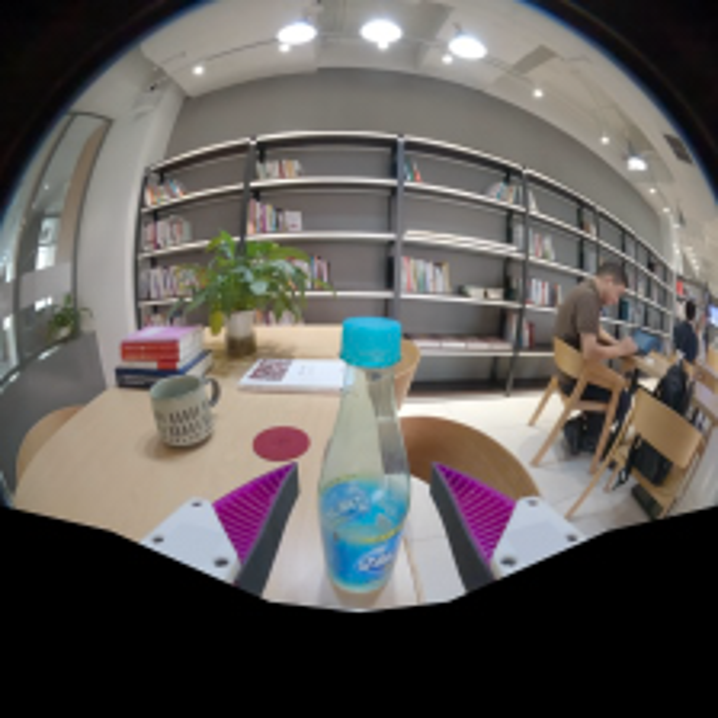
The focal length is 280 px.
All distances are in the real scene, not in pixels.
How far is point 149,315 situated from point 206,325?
61.9 centimetres

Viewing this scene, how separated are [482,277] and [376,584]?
2459mm

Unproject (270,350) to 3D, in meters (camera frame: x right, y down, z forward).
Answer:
(-0.278, -0.022, 0.842)

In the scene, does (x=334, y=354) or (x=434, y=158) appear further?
(x=434, y=158)

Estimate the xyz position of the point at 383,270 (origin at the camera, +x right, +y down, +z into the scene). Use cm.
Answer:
(18.1, -69.2, 214.9)

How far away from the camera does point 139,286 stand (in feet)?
5.761

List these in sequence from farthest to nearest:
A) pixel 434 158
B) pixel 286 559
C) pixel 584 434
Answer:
pixel 434 158, pixel 584 434, pixel 286 559

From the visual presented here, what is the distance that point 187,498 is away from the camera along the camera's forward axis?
0.856ft

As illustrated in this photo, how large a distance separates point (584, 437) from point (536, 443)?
0.361m

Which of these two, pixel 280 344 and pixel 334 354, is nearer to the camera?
pixel 334 354

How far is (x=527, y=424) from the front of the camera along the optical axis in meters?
1.766

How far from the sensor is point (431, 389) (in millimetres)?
2326

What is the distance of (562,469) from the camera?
1216mm

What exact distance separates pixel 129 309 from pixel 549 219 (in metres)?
3.673

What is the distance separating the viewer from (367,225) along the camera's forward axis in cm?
202.7

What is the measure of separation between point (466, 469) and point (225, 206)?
2.400 m

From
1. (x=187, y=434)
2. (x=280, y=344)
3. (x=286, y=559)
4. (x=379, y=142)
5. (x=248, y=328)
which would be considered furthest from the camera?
(x=379, y=142)

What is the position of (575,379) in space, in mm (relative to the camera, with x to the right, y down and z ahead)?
(1181, 119, 1193)

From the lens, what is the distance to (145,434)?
364 mm

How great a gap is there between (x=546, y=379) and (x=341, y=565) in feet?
10.350

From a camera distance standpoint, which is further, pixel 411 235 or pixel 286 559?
pixel 411 235

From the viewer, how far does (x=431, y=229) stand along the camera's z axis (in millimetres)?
2046

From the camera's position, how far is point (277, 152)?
5.762 ft
